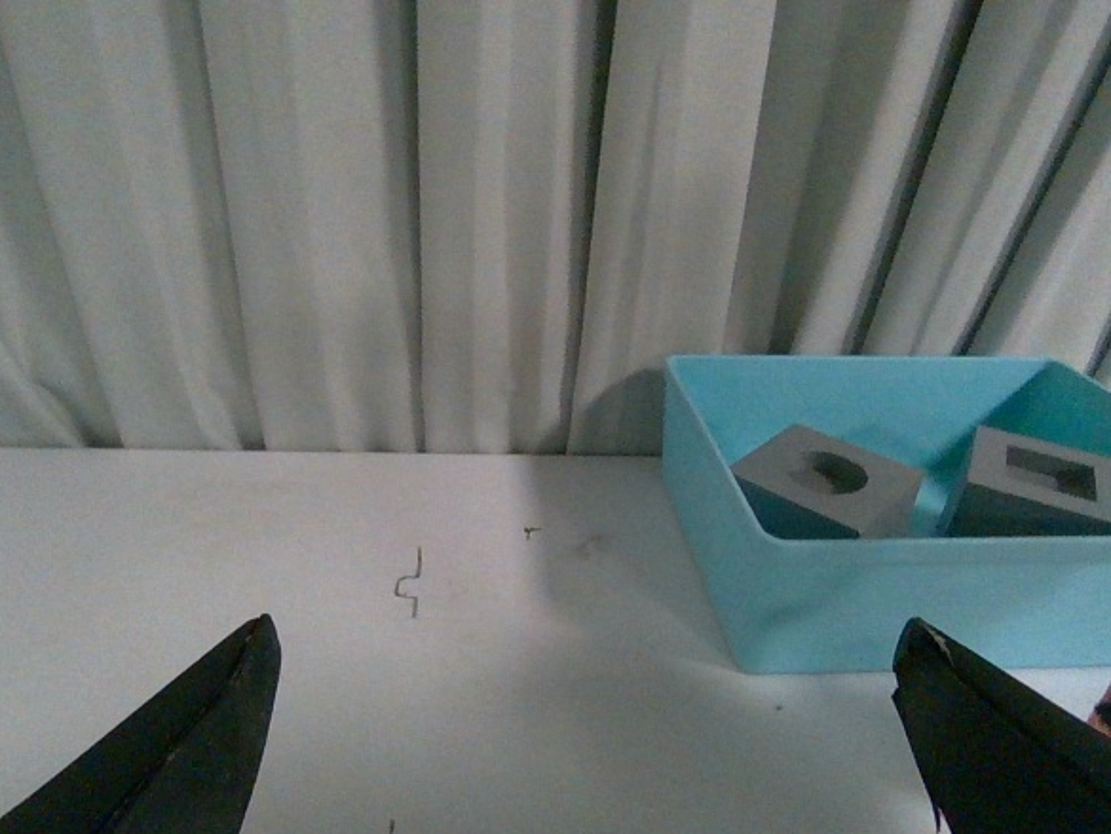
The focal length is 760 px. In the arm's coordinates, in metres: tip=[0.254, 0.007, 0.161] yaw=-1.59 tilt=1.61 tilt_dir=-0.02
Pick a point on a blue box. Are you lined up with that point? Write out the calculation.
Blue box: at (844, 597)
Going straight down, the gripper lands: below the image
Offset right in the image ≈ 0.179 m
Offset up in the image ≈ 0.240 m
Image right, in the arm's axes = (cos(yaw), sin(yaw)) = (cos(-1.59), sin(-1.59)) = (-0.019, -1.000)
Image up, in the arm's axes = (-sin(yaw), cos(yaw)) = (1.000, -0.019)
Move = offset right × image right + offset up × image up = 0.179 × (-0.019, -1.000) + 0.240 × (1.000, -0.019) = (0.237, -0.184) m
New position = tip + move = (0.254, 0.007) + (0.237, -0.184) = (0.491, -0.177) m
Distance to move = √(0.237² + (-0.184)²) = 0.300 m
Lined up (within 0.02 m)? 0.300 ≥ 0.02, so no
